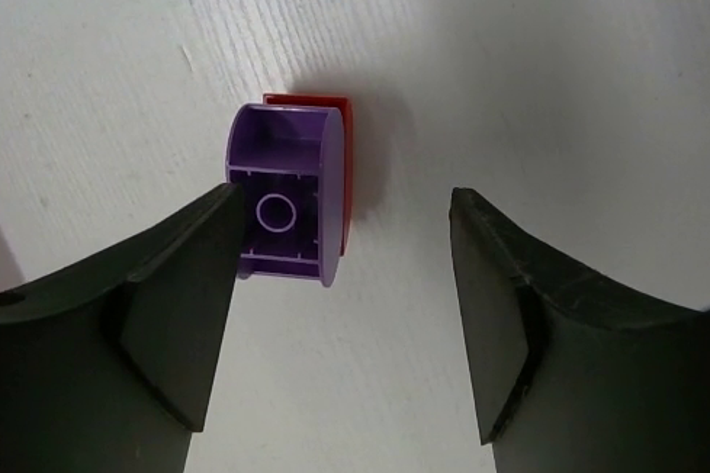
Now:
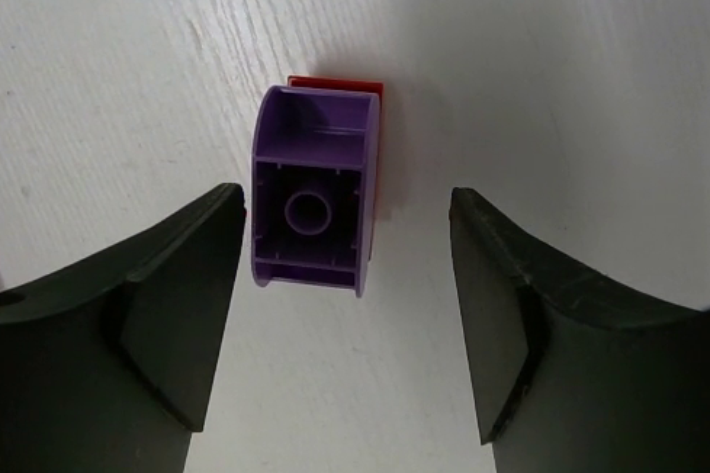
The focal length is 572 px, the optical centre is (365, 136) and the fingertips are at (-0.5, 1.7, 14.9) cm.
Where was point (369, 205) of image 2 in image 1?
[334, 204]
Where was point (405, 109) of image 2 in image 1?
[373, 119]
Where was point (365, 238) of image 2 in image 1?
[327, 234]
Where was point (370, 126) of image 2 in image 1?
[328, 137]
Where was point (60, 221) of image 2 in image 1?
[74, 227]
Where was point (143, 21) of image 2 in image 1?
[140, 48]
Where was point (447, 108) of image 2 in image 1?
[411, 115]
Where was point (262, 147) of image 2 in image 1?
[234, 157]
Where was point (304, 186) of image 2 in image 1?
[271, 190]
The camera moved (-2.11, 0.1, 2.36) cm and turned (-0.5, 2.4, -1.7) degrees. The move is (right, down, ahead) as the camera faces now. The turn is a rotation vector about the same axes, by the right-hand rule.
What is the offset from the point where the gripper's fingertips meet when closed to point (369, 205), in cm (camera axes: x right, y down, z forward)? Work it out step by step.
Match in image 1: (334, 204)
Lens distortion: small
Corrected for the turn = (334, 204) rotated by (0.5, -2.4, 1.7) degrees = (308, 198)
Parallax in x = 308 − 369 = -61 px
Pixels from centre = 308 − 365 = -57 px
Depth = (focal length × move right − pixels from centre × move ahead) / parallax = (572 × (-2.11) − (-57) × 2.36) / (-61) = (-1206.92 − (-134.52)) / (-61) = -1072.4 / (-61) = 17.6 cm
Right of the camera = (x − centre x) × depth / focal length = (369 − 365) × 17.6 / 572 = 0.1 cm
Down from the camera = (y − centre y) × depth / focal length = (205 − 136) × 17.6 / 572 = 2.1 cm
Offset = (right, down, depth) − fingertips = (0.1, 2.1, 17.6) − (-0.5, 1.7, 14.9) = (0.6, 0.4, 2.7) cm
Is that point where the fingertips would close? no
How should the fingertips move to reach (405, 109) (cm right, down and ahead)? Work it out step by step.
Match in image 1: (373, 119)
Lens distortion: small
Corrected for the turn = (373, 119) rotated by (0.5, -2.4, 1.7) degrees = (350, 114)
Parallax in x = 350 − 405 = -55 px
Pixels from centre = 350 − 365 = -15 px
Depth = (focal length × move right − pixels from centre × move ahead) / parallax = (572 × (-2.11) − (-15) × 2.36) / (-55) = (-1206.92 − (-35.4)) / (-55) = -1171.52 / (-55) = 21.3 cm
Right of the camera = (x − centre x) × depth / focal length = (405 − 365) × 21.3 / 572 = 1.5 cm
Down from the camera = (y − centre y) × depth / focal length = (109 − 136) × 21.3 / 572 = -1.0 cm
Offset = (right, down, depth) − fingertips = (1.5, -1.0, 21.3) − (-0.5, 1.7, 14.9) = (2.0, -2.7, 6.4) cm
Is that point where the fingertips would close? no
